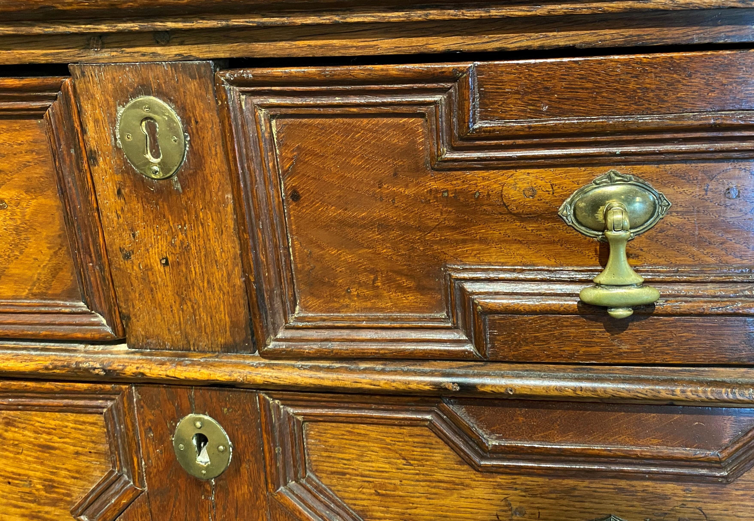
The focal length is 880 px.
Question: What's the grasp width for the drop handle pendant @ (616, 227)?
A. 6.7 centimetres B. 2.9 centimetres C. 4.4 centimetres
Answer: C

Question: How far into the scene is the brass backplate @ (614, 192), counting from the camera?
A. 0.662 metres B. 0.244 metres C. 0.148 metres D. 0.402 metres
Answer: D

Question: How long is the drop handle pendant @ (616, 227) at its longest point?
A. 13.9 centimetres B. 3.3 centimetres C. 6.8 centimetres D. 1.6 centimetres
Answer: C

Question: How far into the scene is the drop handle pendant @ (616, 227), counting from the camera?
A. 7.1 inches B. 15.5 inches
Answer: B

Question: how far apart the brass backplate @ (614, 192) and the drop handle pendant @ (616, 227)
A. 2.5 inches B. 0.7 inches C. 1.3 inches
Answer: B

